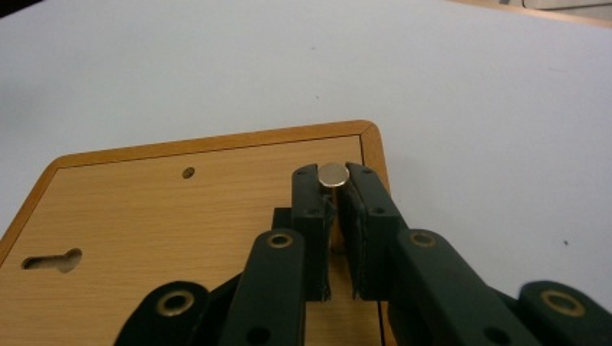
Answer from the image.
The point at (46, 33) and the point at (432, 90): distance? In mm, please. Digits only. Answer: 373
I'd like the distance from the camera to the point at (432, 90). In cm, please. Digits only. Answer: 22.0
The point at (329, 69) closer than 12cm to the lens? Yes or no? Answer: no
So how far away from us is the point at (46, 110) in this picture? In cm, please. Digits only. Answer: 24.0
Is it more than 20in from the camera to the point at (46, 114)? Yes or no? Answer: no
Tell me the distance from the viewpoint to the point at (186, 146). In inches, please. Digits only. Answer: 7.5
